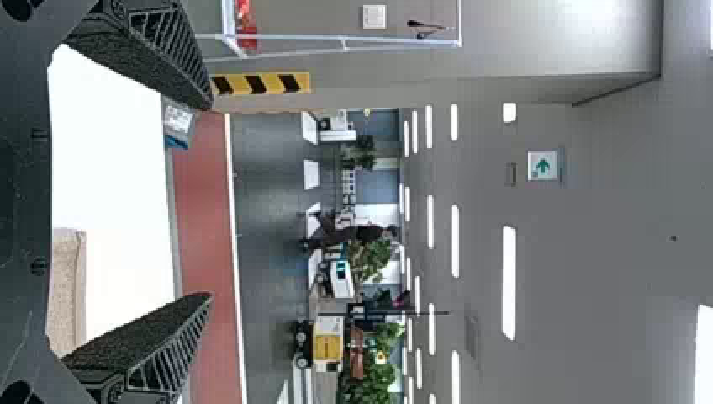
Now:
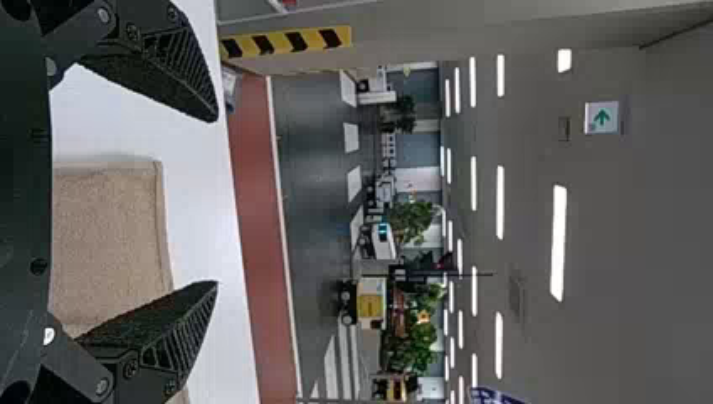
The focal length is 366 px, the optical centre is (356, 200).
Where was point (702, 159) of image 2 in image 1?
[627, 208]
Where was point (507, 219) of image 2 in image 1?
[461, 258]
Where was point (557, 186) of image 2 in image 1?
[506, 227]
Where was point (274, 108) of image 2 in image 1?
[233, 145]
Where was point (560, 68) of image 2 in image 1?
[506, 118]
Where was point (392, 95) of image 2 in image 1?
[353, 133]
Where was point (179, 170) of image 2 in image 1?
[107, 236]
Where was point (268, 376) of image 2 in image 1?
out of view
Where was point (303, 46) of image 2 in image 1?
[262, 89]
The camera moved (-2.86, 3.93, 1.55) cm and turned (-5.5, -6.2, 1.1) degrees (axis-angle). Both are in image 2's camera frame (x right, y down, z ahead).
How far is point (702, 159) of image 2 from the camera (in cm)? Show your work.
Same point in image 1: (627, 208)
Lens distortion: small
With the camera's turn undone = (627, 208) rotated by (5.5, 6.2, -1.1) degrees = (695, 166)
Parallax in x = 695 - 702 = -7 px, too small to triangulate
Depth by eye ~ 200.9 cm
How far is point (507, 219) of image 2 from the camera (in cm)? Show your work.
Same point in image 1: (461, 258)
Lens distortion: small
With the camera's turn undone = (461, 258) rotated by (5.5, 6.2, -1.1) degrees = (505, 221)
Parallax in x = 505 - 507 = -2 px, too small to triangulate
Depth by eye ~ 596.5 cm
